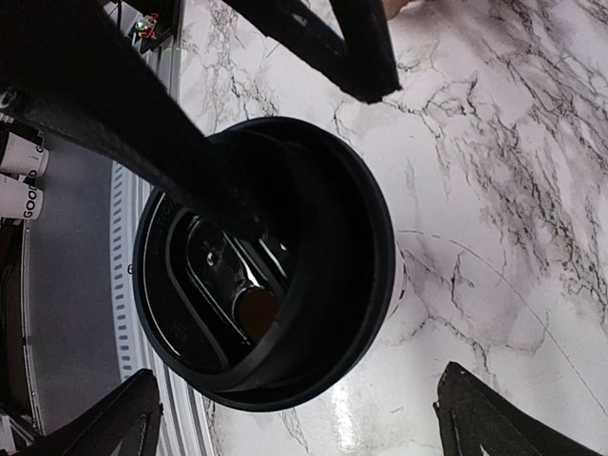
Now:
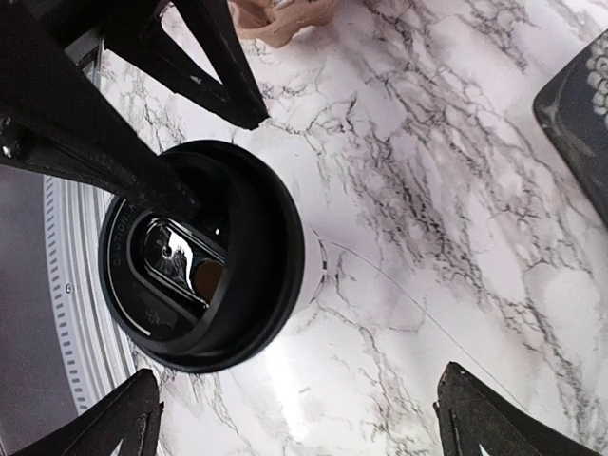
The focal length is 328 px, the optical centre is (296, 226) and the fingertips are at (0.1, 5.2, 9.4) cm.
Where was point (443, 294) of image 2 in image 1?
[566, 310]
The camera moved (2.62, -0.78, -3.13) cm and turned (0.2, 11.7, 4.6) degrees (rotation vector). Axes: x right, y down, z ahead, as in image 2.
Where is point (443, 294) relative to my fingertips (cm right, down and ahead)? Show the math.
Same point in image 1: (566, 310)
Lens distortion: too large to triangulate
Estimated depth ~ 18.5 cm
Right of the camera ~ 9.0 cm
Down from the camera ~ 4.2 cm
From the fingertips = (right, down, depth) - fingertips = (9.0, 4.2, 18.5) - (0.1, 5.2, 9.4) = (8.9, -1.0, 9.1) cm
Between the fingers? no
